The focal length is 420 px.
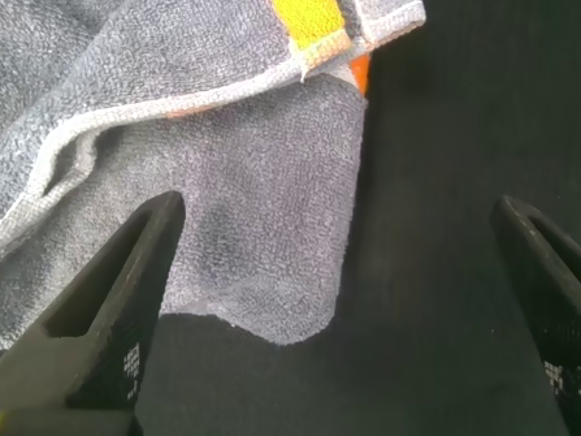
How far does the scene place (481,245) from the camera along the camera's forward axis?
212 mm

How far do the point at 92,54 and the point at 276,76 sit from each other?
0.211 feet

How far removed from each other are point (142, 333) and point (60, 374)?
2.6 centimetres

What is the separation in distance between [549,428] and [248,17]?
0.834 feet

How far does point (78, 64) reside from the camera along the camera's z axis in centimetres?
15.0

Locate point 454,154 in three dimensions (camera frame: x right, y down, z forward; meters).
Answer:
(0.082, -0.032, 0.208)

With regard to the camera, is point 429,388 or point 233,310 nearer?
point 233,310

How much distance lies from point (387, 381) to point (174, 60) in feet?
0.587

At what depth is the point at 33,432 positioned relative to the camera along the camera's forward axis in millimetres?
62

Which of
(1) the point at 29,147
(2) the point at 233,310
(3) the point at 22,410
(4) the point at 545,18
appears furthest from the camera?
(4) the point at 545,18

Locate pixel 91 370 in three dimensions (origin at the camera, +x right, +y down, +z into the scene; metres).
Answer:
(-0.034, 0.026, 0.072)

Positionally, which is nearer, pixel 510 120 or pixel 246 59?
pixel 246 59

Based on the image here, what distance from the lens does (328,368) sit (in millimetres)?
212

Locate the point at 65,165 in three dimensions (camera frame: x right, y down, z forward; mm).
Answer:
(-77, -18, 147)

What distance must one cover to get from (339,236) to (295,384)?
9.0 cm

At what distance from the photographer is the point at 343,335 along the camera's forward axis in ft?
0.694

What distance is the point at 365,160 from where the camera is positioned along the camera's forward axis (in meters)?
0.206

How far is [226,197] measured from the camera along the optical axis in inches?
6.07

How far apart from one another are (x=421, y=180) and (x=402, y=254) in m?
0.038

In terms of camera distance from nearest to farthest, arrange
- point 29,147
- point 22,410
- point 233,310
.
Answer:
point 22,410, point 29,147, point 233,310

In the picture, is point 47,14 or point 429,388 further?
point 429,388

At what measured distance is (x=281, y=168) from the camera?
0.517 ft

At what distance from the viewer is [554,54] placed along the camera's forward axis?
208 mm
